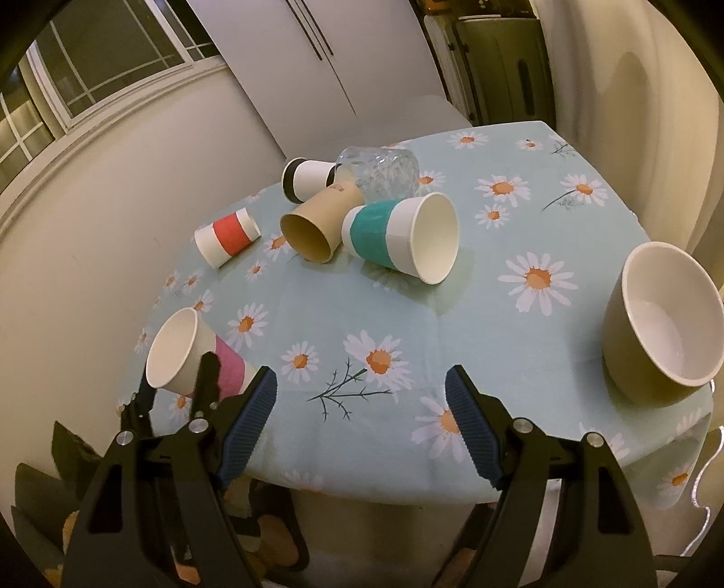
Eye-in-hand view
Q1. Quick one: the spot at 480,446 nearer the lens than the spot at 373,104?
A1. yes

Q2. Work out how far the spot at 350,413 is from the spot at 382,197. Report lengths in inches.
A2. They're about 9.1 inches apart.

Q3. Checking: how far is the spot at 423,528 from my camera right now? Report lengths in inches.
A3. Estimated at 16.1 inches.

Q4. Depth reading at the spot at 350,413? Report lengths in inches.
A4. Roughly 7.8 inches from the viewpoint.

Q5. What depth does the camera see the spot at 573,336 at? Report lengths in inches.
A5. Its depth is about 6.2 inches.

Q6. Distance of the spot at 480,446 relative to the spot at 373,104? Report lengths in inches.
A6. ~61.6 inches

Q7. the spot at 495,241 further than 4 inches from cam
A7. yes

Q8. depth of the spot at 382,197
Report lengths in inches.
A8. That's 12.0 inches.

